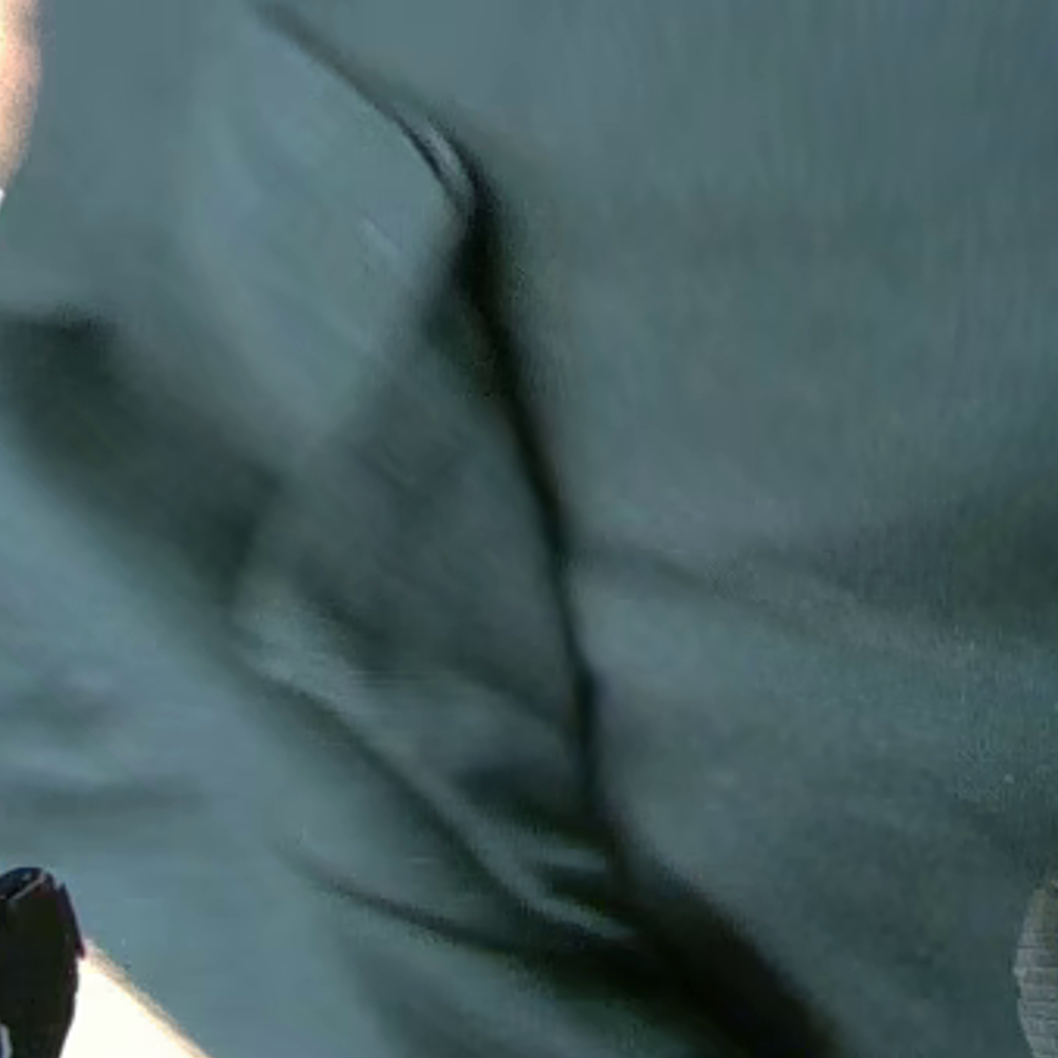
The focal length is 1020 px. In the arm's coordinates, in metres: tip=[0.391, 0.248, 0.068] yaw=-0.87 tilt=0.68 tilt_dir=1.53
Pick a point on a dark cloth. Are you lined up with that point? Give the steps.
Dark cloth: at (719, 469)
Where the gripper would land, going straight down: (795, 784)
Error right in the picture ≈ -0.013 m
Error up in the picture ≈ 0.050 m
Picture right, in the arm's axes = (cos(yaw), sin(yaw)) = (cos(-0.87), sin(-0.87)) = (0.645, -0.764)
Picture up, in the arm's axes = (-sin(yaw), cos(yaw)) = (0.764, 0.645)
Move = error right · picture right + error up · picture up = -0.013 · (0.645, -0.764) + 0.050 · (0.764, 0.645) = (0.030, 0.042) m
New position = tip + move = (0.391, 0.248) + (0.030, 0.042) = (0.421, 0.290) m
Length of the move = √(0.030² + 0.042²) = 0.052 m
Lined up (within 0.02 m)? 0.052 ≥ 0.02, so no
